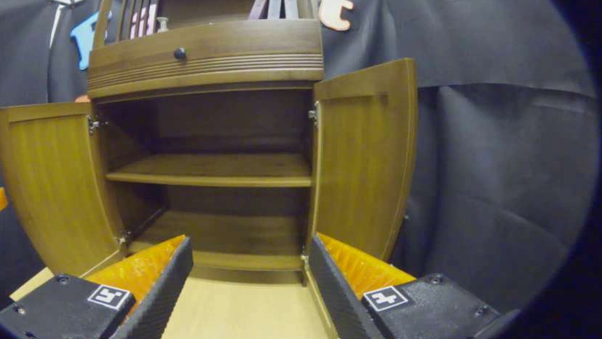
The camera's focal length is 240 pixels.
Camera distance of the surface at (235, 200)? ~89.5cm
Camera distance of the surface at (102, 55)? ~32.4cm
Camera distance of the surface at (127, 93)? ~37.6cm
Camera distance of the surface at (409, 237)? ~110.1cm
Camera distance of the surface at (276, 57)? ~39.9cm
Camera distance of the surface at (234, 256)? ~62.3cm
